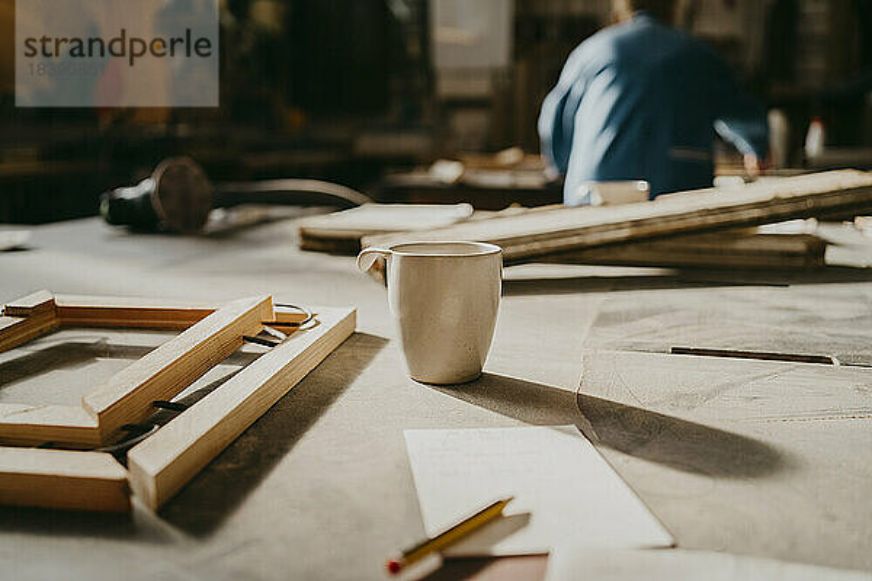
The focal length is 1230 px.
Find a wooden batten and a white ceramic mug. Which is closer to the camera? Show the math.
Wooden batten: pixel (230, 410), depth: about 81.1 cm
White ceramic mug: pixel (442, 305), depth: about 90.9 cm
Compare the depths: 81.1 < 90.9
Answer: wooden batten
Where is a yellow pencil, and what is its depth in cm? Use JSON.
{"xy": [446, 536], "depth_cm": 68.2}
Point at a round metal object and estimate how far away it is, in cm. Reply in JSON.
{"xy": [182, 195], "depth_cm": 186.5}
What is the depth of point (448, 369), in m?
0.935
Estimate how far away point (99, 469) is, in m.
0.724
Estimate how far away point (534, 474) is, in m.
0.770
